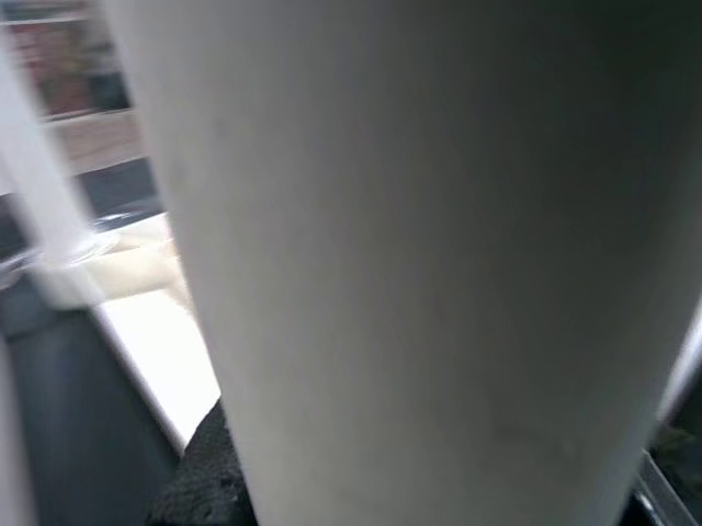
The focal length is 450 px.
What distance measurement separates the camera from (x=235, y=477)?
6.7 centimetres

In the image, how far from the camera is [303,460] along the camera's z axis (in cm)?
6.2

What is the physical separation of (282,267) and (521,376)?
30mm

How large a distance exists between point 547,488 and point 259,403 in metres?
0.041

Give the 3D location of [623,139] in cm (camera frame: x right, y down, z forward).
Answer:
(2.6, -1.1, 4.3)

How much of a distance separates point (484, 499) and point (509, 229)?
0.040 meters

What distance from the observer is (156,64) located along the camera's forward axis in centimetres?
4.3

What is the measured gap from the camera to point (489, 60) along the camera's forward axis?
4.1 centimetres

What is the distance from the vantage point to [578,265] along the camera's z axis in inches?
1.77

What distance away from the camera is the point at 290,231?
0.048 m

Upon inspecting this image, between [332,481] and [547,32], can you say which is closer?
[547,32]

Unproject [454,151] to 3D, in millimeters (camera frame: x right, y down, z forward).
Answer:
(10, -10, 43)

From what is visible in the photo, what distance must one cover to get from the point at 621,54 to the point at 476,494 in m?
0.055

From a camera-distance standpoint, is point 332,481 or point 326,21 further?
point 332,481

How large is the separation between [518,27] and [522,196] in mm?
15

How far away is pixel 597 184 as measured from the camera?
0.142 ft

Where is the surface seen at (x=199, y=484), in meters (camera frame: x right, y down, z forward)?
(-0.024, 0.034, 0.066)

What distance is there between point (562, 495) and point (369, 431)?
30mm

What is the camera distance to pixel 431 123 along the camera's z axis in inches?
1.69

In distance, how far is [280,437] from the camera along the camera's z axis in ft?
0.204
